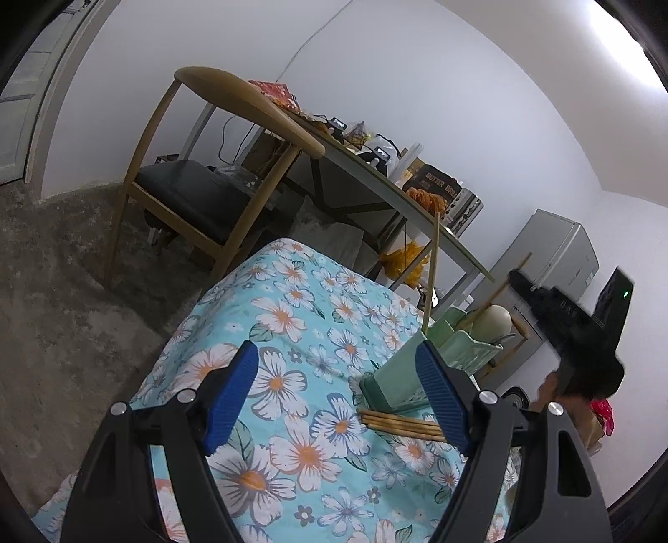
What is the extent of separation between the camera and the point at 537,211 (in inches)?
69.35

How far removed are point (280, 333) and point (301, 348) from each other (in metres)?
0.030

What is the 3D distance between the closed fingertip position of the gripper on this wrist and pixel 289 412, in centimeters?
10.6

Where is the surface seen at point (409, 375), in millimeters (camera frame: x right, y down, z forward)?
(82, 102, 259)

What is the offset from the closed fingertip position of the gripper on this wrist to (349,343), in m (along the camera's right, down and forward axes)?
(0.021, 0.051, 0.219)

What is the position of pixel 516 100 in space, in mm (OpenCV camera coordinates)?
(1649, -1641, 1442)

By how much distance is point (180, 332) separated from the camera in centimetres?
30.1

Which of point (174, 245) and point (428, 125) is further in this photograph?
point (428, 125)

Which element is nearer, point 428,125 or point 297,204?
point 297,204

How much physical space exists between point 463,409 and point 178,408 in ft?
0.310

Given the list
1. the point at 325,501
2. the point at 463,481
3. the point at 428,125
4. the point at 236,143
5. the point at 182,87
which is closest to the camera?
the point at 463,481

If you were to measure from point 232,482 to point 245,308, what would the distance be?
0.601 ft

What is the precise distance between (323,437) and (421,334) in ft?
0.475

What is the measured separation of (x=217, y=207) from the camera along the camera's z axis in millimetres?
598

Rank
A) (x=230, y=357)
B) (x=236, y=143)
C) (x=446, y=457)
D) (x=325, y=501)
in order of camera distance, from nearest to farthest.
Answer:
1. (x=325, y=501)
2. (x=230, y=357)
3. (x=446, y=457)
4. (x=236, y=143)

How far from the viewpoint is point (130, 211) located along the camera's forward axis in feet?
2.984

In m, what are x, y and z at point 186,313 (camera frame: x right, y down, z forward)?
(-0.511, 0.110, 0.780)

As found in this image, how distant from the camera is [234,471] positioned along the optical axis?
0.124 meters

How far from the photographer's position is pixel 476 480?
4.2 cm

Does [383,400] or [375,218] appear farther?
[375,218]

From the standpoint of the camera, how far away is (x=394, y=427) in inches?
10.04

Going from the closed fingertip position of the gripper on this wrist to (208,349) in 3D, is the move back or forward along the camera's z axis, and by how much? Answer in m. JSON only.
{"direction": "forward", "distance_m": 0.070}

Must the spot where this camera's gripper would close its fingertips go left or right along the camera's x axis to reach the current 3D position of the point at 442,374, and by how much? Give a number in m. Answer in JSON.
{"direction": "right", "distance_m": 0.042}

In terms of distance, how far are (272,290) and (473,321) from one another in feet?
0.903

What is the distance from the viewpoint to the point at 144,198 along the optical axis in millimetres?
472

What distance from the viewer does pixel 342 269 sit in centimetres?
52.1

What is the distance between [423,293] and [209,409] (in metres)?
1.938
